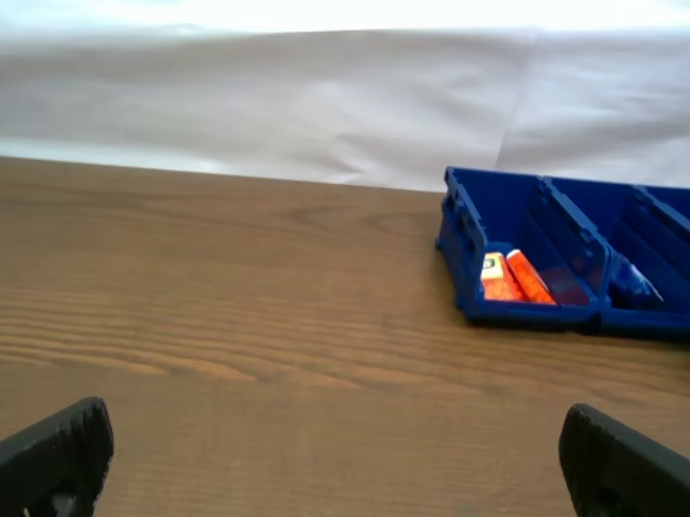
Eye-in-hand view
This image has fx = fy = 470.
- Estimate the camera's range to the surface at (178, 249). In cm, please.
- 44.9 cm
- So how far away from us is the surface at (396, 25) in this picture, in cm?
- 51.6 cm
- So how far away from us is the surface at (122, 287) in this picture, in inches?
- 15.4 in
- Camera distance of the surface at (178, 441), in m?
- 0.273 m
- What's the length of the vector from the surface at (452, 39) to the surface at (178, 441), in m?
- 0.485 m
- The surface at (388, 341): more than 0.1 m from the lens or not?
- Yes
